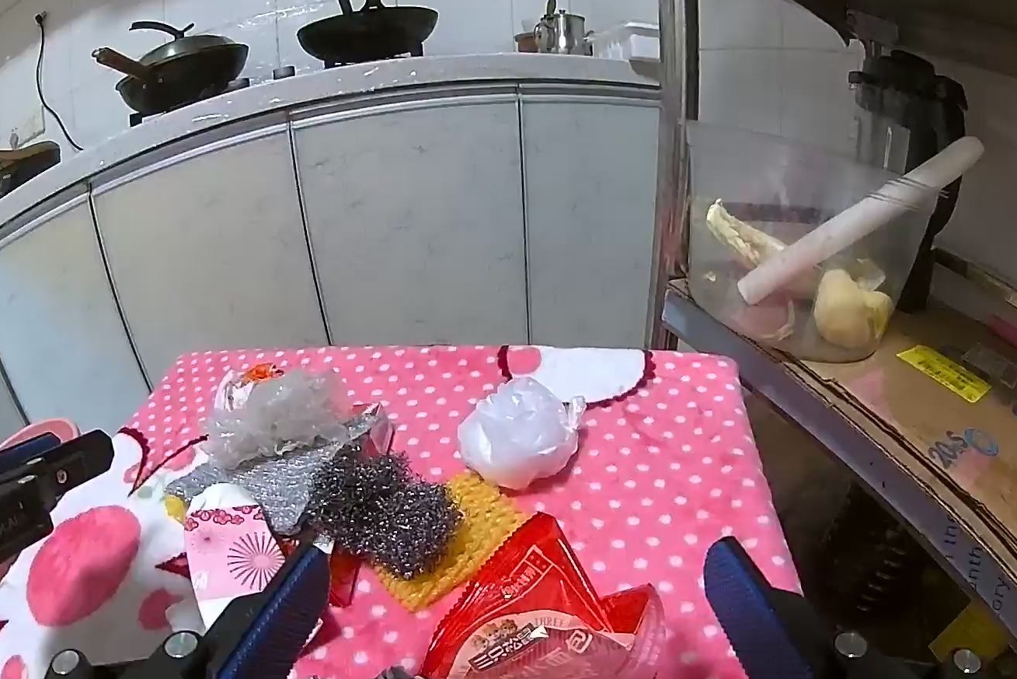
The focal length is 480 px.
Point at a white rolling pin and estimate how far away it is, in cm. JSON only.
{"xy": [763, 276], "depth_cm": 35.7}
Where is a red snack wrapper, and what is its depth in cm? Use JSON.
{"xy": [552, 659], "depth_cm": 15.7}
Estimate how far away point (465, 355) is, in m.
0.373
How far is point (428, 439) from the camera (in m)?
0.310
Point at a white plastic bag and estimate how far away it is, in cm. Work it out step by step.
Pixel: (517, 438)
Opposite edges: (498, 485), (539, 383)
Apparent size = √((539 - 498)² + (485 - 383)²) = 110 px
Actual size ≈ 6.0 cm
Depth = focal length · actual size / apparent size = 480 · 6.0 / 110 = 26.2 cm
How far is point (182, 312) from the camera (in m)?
0.701
